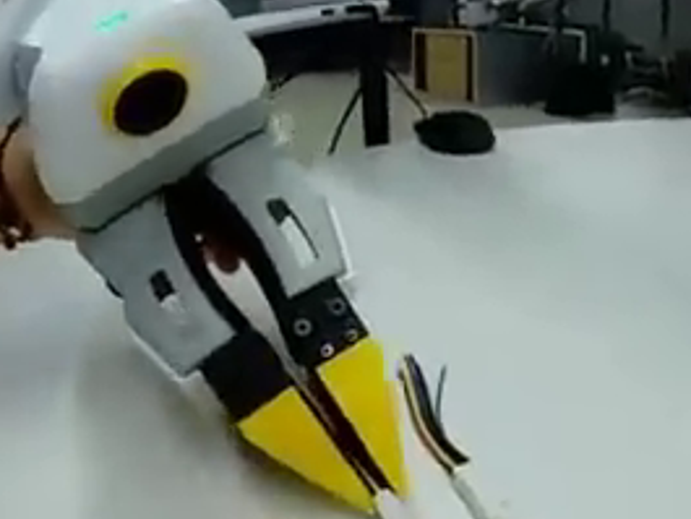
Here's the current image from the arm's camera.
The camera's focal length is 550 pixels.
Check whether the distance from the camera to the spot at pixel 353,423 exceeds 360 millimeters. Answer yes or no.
no
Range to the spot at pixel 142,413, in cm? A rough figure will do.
22 centimeters
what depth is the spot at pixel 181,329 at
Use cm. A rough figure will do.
16 centimeters
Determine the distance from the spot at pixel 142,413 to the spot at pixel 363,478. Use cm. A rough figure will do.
11 centimeters
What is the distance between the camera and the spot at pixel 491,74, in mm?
4617 millimeters
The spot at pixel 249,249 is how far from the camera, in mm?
188 millimeters
